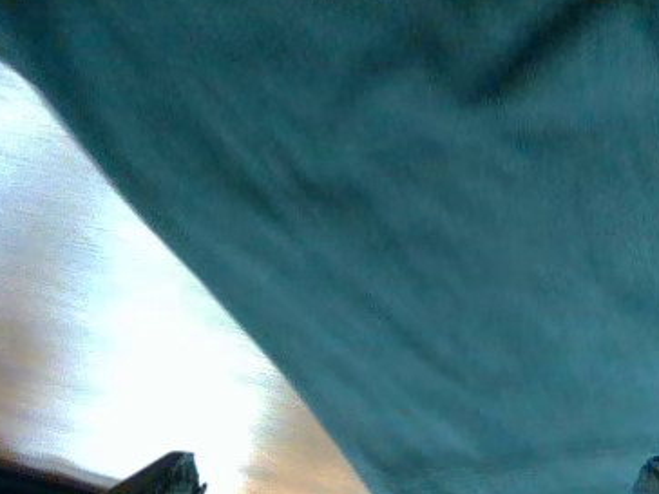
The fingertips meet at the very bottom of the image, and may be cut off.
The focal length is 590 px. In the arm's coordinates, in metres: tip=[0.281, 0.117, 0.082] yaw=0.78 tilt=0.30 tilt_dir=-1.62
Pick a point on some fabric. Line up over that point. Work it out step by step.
Fabric: pixel (516, 171)
Where the gripper would land: (492, 201)
Offset right in the image ≈ 0.006 m
Offset up in the image ≈ 0.011 m
Image right, in the arm's axes = (cos(yaw), sin(yaw)) = (cos(0.78), sin(0.78)) = (0.711, 0.703)
Image up, in the arm's axes = (-sin(yaw), cos(yaw)) = (-0.703, 0.711)
Move = offset right × image right + offset up × image up = 0.006 × (0.711, 0.703) + 0.011 × (-0.703, 0.711) = (-0.003, 0.012) m
New position = tip + move = (0.281, 0.117) + (-0.003, 0.012) = (0.278, 0.129) m
Distance to move = √((-0.003)² + 0.012²) = 0.012 m
Lined up before the move (within 0.02 m)? 0.012 < 0.02, so yes
